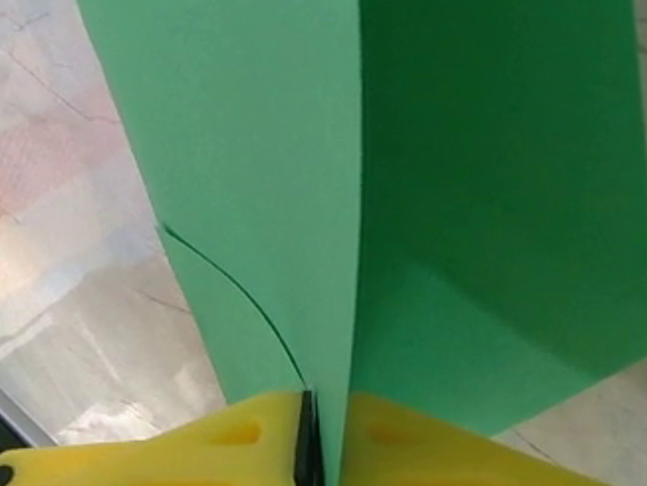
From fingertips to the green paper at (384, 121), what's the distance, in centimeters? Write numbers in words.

four centimetres

